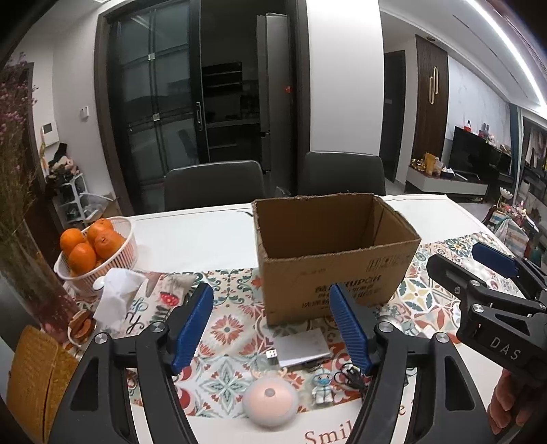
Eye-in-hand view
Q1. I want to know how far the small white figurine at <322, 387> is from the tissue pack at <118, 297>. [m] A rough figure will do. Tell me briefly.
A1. Estimated: 0.30 meters.

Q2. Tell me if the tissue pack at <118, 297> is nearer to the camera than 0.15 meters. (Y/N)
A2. N

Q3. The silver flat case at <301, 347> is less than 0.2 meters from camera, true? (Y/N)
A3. N

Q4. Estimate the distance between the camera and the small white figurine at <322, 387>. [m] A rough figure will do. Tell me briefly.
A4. Around 0.21 meters.

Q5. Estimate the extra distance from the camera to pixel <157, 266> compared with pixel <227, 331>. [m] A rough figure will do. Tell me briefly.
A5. Around 0.13 meters, I think.

